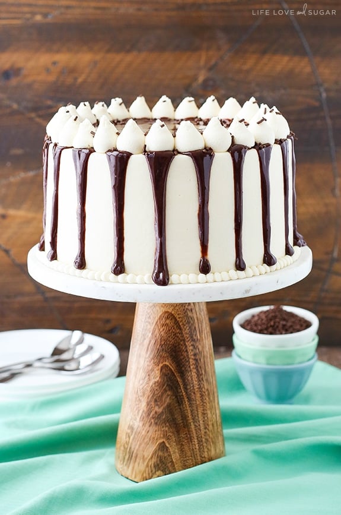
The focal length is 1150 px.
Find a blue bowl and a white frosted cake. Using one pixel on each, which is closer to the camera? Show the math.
Blue bowl: pixel (273, 379), depth ≈ 125.2 cm
White frosted cake: pixel (168, 192), depth ≈ 100.0 cm
Comparison: 100.0 < 125.2
Closer to the camera: white frosted cake
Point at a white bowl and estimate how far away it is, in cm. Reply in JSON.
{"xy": [276, 338], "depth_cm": 124.4}
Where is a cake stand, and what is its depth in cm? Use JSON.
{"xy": [169, 365], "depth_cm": 109.7}
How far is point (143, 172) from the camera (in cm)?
99.7
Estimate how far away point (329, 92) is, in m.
1.38
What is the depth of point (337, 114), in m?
1.38
